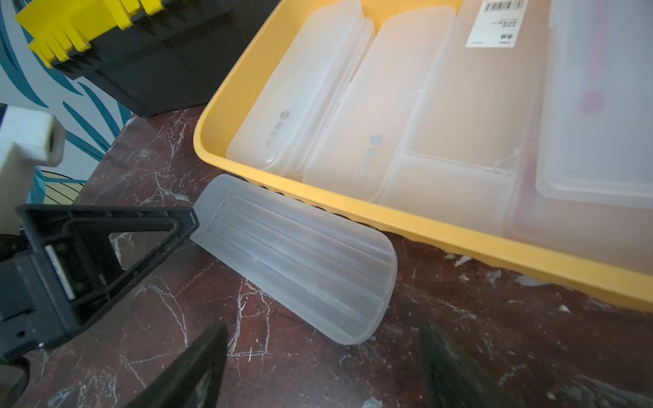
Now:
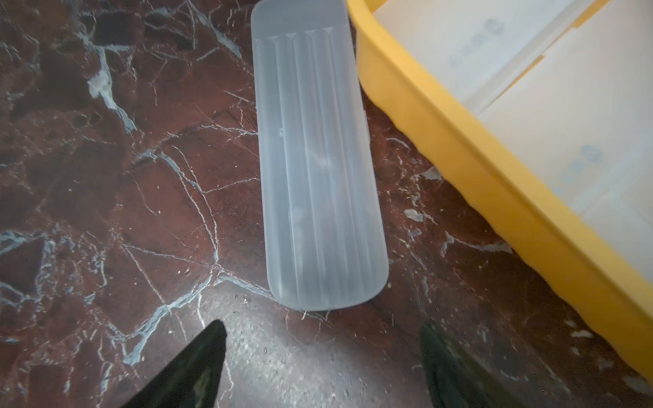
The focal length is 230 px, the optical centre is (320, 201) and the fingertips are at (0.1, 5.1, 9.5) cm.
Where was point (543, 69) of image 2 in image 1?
[339, 110]
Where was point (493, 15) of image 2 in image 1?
[283, 109]
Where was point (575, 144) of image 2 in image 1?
[365, 140]
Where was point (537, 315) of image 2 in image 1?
[421, 264]
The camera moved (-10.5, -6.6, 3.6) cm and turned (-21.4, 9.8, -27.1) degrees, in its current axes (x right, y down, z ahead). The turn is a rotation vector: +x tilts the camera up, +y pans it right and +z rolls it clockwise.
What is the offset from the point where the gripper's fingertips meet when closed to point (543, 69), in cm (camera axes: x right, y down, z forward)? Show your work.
In image 1: (339, 110)
Lens distortion: small
Corrected for the turn = (339, 110) rotated by (21.4, -9.8, 27.1) degrees = (372, 9)
Parallax in x = 372 - 543 = -171 px
Pixels from centre = 372 - 320 = 52 px
Depth = (focal length * move right - pixels from centre * move ahead) / parallax = (230 * (-10.5) - 52 * 3.6) / (-171) = (-2415 - 187.2) / (-171) = -2602.2 / (-171) = 15.2 cm
Right of the camera: about 14.9 cm
Down from the camera: about -8.1 cm
From the fingertips = (right, down, depth) - fingertips = (14.9, -8.1, 15.2) - (0.1, 5.1, 9.5) = (14.8, -13.2, 5.7) cm
Between the fingers? no
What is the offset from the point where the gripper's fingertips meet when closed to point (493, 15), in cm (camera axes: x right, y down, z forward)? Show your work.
In image 1: (283, 109)
Lens distortion: small
Corrected for the turn = (283, 109) rotated by (21.4, -9.8, 27.1) degrees = (312, -38)
Parallax in x = 312 - 493 = -181 px
Pixels from centre = 312 - 320 = -8 px
Depth = (focal length * move right - pixels from centre * move ahead) / parallax = (230 * (-10.5) - (-8) * 3.6) / (-181) = (-2415 - (-28.8)) / (-181) = -2386.2 / (-181) = 13.2 cm
Right of the camera: about 10.0 cm
Down from the camera: about -10.0 cm
From the fingertips = (right, down, depth) - fingertips = (10.0, -10.0, 13.2) - (0.1, 5.1, 9.5) = (9.9, -15.1, 3.7) cm
Between the fingers? no
